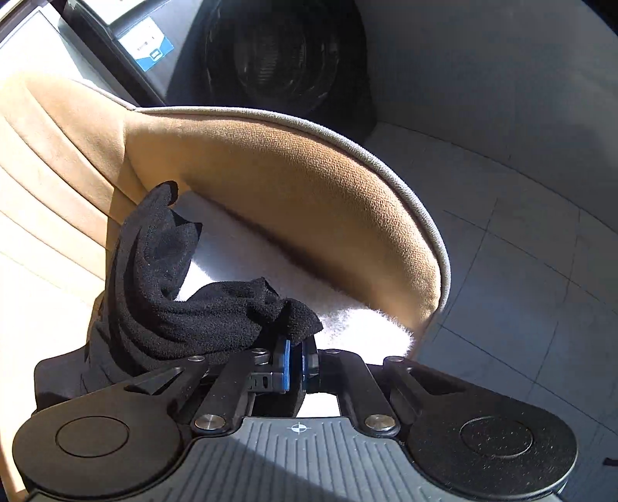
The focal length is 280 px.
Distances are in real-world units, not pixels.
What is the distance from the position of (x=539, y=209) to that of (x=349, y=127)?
0.69m

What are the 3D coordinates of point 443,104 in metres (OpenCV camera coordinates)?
(0.483, -0.541, 0.738)

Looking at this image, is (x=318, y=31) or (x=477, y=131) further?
(x=477, y=131)

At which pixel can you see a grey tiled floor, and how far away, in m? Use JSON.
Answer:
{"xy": [521, 309], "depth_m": 0.599}

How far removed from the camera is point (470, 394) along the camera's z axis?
0.197ft

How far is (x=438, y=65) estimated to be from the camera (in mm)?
611

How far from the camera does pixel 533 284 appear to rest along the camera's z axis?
602 mm

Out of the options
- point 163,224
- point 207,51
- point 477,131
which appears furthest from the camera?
point 477,131

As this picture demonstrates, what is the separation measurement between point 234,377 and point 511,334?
31.18 inches

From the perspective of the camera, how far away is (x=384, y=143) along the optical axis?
3.065ft

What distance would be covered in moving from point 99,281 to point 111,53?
16.18 inches

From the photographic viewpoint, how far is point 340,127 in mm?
839

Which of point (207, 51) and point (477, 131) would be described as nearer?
point (207, 51)

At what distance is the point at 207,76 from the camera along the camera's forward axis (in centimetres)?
44.8

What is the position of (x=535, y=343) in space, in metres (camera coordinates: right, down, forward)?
(0.640, 0.196, 0.551)

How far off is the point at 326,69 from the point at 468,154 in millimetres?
553

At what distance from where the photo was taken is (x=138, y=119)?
0.29 meters

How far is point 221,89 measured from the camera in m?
0.48

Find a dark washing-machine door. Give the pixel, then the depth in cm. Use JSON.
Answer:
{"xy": [278, 53], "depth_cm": 59.3}

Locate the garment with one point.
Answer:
(162, 293)
